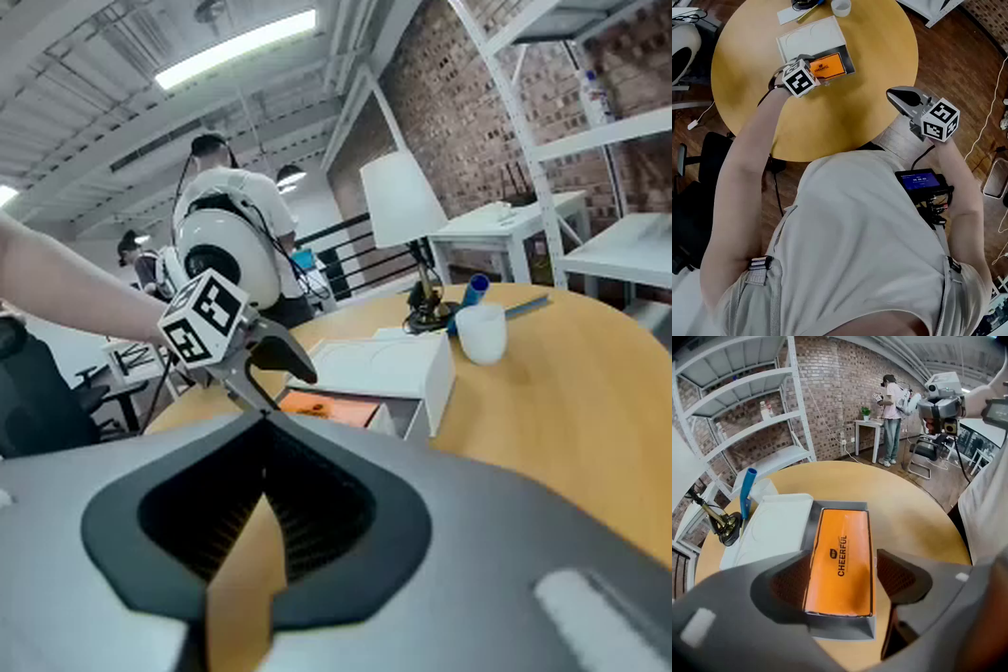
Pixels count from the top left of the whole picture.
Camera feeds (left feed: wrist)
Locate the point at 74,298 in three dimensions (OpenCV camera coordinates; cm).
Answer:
(-33.7, -3.4, 27.8)

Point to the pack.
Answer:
(322, 411)

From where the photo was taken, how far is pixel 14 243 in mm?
210

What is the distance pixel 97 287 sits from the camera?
29.6 cm

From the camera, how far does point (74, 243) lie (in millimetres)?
3607

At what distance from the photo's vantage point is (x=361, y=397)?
0.411 metres

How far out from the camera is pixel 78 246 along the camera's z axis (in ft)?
12.110

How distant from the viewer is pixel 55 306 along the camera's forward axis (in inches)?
10.47

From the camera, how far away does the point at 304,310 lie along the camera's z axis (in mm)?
1214

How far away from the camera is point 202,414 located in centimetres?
61.1
